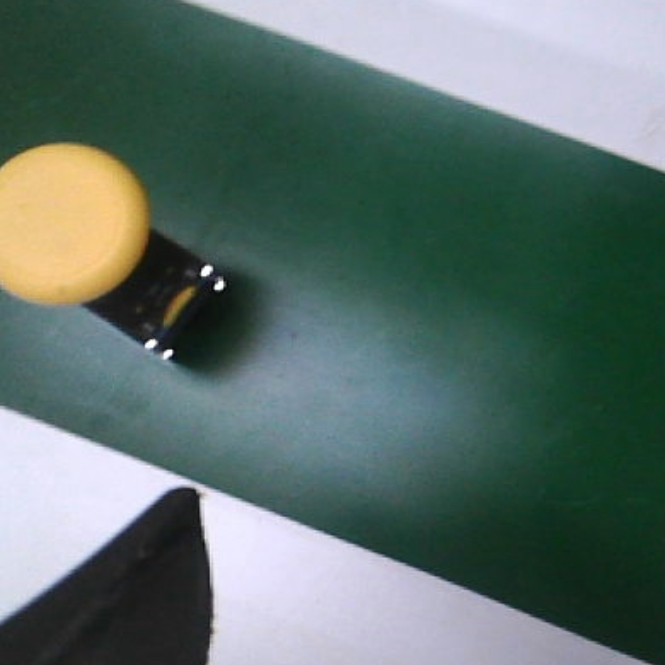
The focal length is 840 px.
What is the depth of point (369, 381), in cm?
25.8
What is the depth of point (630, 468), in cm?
25.6
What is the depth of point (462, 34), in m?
0.36
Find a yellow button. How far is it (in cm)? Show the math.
Location: (63, 213)
Endpoints: (61, 144), (61, 304)
Size in the image = 304 - 144 = 160 px
Actual size ≈ 3.6 cm
Depth = focal length · actual size / size in the image = 840 · 3.6 / 160 = 18.9 cm
